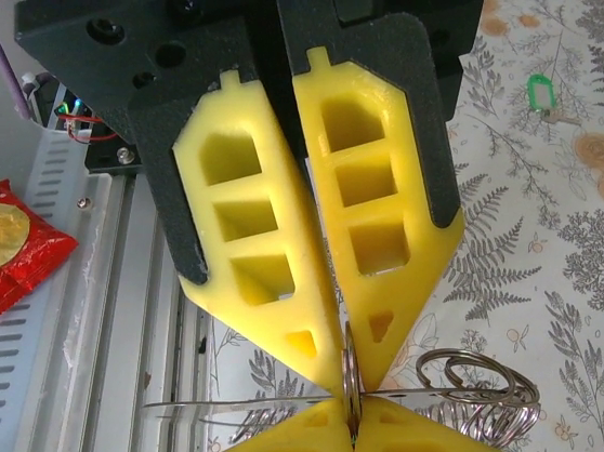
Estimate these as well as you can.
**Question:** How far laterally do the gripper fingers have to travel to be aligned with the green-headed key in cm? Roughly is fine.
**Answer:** right 18

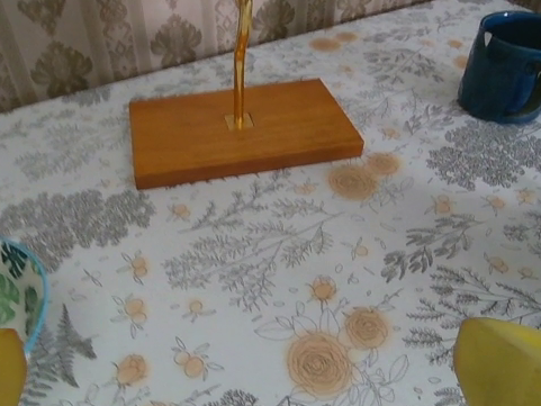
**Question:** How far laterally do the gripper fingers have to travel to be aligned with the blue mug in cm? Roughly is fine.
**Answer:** right 26

